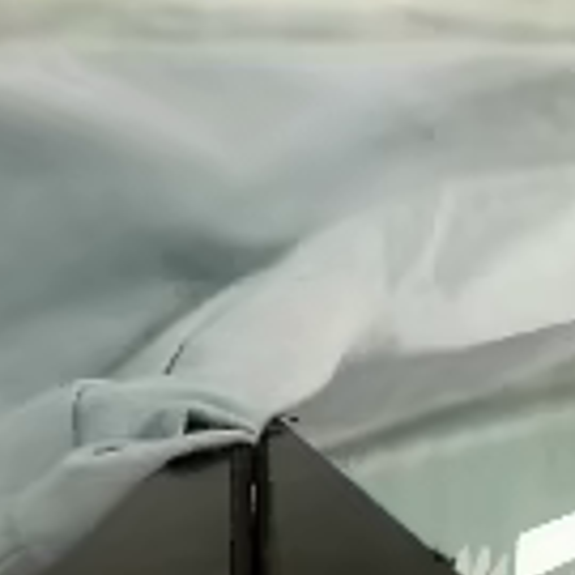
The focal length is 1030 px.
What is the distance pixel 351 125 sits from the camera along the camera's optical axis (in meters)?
0.42

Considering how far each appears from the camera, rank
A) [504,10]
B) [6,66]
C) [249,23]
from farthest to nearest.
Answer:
[504,10] > [249,23] > [6,66]

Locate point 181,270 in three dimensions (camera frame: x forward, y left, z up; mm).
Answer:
(360, 38, 6)

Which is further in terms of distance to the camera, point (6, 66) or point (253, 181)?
point (253, 181)

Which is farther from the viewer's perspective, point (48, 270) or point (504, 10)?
point (504, 10)

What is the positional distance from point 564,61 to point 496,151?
0.232 ft

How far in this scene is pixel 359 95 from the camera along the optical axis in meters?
0.42

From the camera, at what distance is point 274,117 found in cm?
38.5

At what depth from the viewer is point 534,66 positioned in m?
0.52

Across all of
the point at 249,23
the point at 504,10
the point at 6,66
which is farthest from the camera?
the point at 504,10

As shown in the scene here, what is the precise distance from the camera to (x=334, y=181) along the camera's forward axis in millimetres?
416

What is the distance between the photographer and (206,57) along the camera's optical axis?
359 mm

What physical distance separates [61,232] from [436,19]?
0.718ft

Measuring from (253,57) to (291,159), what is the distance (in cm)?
4.2

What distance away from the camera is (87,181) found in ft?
1.06

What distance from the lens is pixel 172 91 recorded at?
1.141ft

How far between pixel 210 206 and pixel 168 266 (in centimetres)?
2.7

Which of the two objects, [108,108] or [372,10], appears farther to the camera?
[372,10]

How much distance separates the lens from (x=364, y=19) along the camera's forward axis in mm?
421

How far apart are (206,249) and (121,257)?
0.04 meters

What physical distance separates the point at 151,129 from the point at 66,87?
35 millimetres

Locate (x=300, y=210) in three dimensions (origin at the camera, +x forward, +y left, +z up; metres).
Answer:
(0.401, -0.005, 0.030)

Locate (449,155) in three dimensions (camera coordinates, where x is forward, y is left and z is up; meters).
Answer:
(0.476, -0.075, 0.061)
